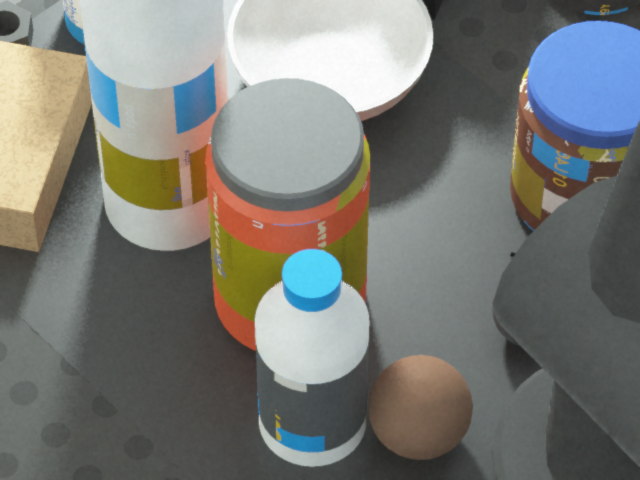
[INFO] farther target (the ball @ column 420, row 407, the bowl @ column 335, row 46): the bowl
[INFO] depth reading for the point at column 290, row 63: 5.0 ft
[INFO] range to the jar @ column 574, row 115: 4.4 ft
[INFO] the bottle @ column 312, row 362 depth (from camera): 4.2 ft
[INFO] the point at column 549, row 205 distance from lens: 4.6 ft
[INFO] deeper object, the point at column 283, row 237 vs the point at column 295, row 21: the point at column 295, row 21
